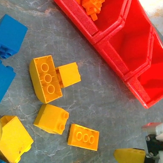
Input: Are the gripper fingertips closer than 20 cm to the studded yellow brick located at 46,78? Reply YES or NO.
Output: YES
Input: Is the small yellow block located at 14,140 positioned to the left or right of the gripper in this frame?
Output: Left
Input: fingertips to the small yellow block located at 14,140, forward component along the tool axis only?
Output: Around 5.3 cm
